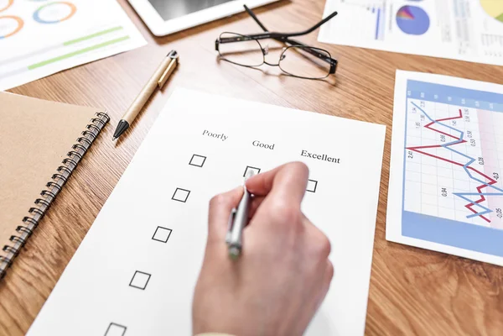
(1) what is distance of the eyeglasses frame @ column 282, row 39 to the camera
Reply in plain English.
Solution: That's 28.7 inches.
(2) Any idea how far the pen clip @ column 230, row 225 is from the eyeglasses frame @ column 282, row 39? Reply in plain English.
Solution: My estimate is 11.7 inches.
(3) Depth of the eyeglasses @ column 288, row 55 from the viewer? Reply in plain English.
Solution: Depth: 28.2 inches.
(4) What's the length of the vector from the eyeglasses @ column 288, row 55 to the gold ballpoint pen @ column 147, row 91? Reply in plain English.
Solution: Somewhere around 6.4 inches.
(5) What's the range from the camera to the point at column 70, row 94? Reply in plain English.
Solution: The camera is 26.4 inches from the point at column 70, row 94.
